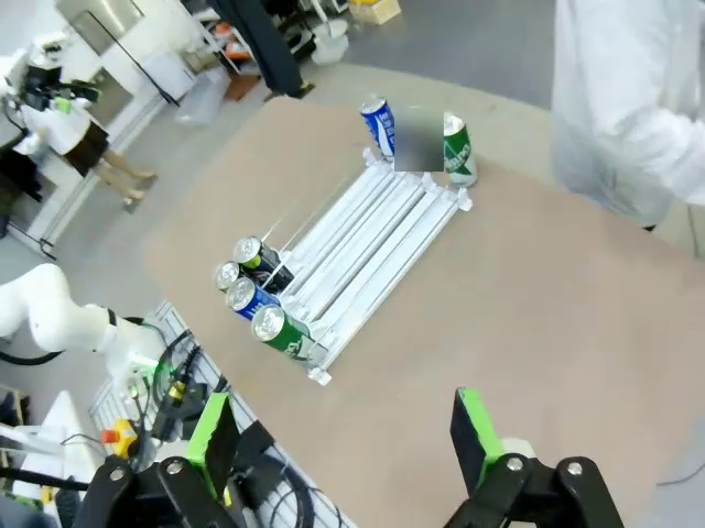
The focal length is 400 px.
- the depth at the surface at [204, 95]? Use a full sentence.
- The range from the camera to the surface at [204, 95] is 3.04m.
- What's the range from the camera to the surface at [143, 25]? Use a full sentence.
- The camera sees the surface at [143, 25] at a depth of 3.15m.
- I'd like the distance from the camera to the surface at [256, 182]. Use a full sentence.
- The surface at [256, 182] has a depth from the camera of 0.90m.
